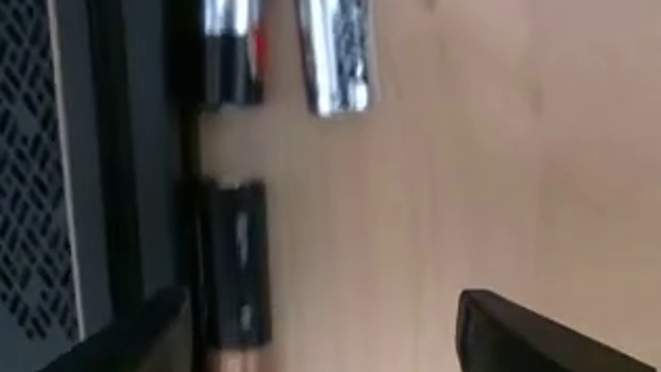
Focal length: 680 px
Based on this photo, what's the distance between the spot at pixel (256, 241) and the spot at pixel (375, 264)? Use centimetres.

Estimated: 2.4 cm.

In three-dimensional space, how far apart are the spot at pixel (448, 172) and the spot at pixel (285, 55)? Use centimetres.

I get 3.8 cm.

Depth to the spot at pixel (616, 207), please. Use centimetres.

I'd say 12.8 cm.

